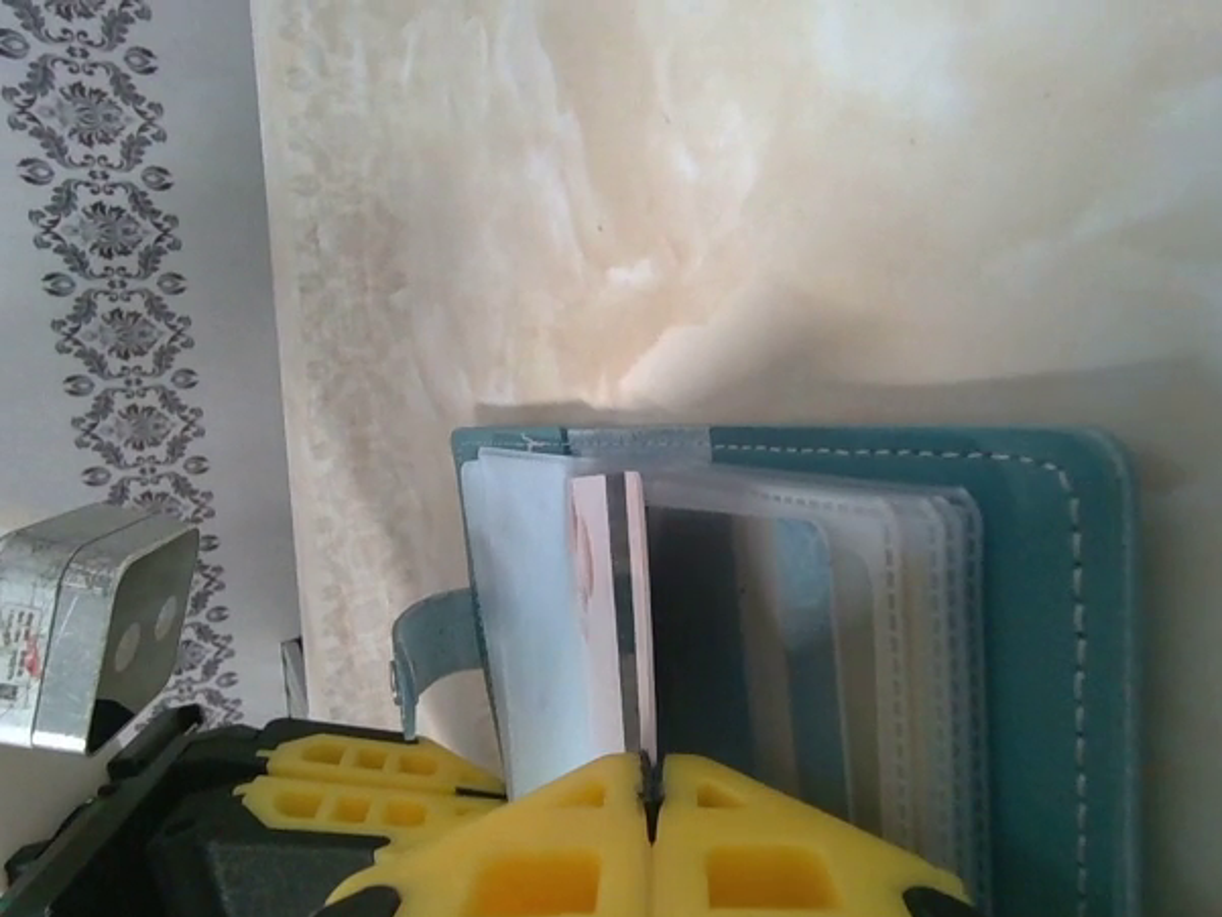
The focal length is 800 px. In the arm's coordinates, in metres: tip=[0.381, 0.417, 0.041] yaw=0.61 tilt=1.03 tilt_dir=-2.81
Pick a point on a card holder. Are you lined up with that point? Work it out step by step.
Card holder: pixel (1098, 671)
Where the gripper would land if lowered straight down: (782, 752)
Gap right in the image ≈ 0.035 m
Gap up in the image ≈ 0.024 m
Image right, in the arm's axes = (cos(yaw), sin(yaw)) = (cos(0.61), sin(0.61)) = (0.820, 0.573)
Image up, in the arm's axes = (-sin(yaw), cos(yaw)) = (-0.573, 0.820)
Move = gap right × image right + gap up × image up = 0.035 × (0.820, 0.573) + 0.024 × (-0.573, 0.820) = (0.015, 0.040) m
New position = tip + move = (0.381, 0.417) + (0.015, 0.040) = (0.396, 0.457) m
Distance to move = √(0.015² + 0.040²) = 0.043 m
Lined up (within 0.02 m)? 0.043 ≥ 0.02, so no
